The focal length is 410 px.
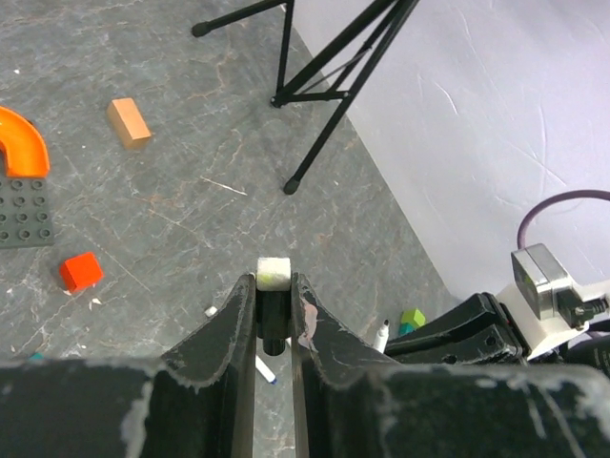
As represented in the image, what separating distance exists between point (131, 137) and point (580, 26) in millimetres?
630

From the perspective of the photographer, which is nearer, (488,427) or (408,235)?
(488,427)

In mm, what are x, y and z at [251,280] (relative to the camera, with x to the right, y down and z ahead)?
(-18, 16, 132)

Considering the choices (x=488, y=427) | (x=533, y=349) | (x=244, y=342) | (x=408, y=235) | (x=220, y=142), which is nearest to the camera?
(x=488, y=427)

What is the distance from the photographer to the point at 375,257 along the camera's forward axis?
27.20 inches

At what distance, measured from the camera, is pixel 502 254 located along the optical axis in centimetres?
76.8

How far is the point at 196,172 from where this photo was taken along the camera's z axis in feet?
1.66

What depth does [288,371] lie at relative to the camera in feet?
1.60

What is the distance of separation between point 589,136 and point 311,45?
515 mm

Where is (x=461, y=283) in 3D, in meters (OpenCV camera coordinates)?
(0.307, 0.108, 0.828)

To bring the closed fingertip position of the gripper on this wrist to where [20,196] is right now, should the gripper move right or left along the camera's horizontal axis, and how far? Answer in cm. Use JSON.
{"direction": "left", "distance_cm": 24.0}

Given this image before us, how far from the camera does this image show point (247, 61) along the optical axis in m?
0.66

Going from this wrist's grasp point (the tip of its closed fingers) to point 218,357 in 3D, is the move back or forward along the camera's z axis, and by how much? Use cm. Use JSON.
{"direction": "back", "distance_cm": 7.4}

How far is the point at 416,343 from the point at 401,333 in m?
0.33

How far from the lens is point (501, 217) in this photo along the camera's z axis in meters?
0.75

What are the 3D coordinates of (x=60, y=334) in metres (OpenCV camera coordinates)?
(-0.211, 0.091, 0.340)

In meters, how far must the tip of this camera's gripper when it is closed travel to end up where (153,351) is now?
0.29

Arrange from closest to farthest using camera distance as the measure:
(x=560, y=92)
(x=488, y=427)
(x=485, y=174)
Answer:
(x=488, y=427) → (x=560, y=92) → (x=485, y=174)

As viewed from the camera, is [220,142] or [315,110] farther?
[315,110]

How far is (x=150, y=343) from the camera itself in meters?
0.39

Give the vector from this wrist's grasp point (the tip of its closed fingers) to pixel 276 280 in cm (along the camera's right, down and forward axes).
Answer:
(0.2, -0.3, -1.6)

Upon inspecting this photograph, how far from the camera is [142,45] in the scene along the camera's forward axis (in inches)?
20.42

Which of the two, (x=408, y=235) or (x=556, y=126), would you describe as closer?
(x=556, y=126)

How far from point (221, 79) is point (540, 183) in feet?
1.77

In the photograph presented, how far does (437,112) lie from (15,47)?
635mm

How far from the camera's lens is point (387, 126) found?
80.6 centimetres

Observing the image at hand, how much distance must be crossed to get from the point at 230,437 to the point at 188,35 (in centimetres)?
63.1
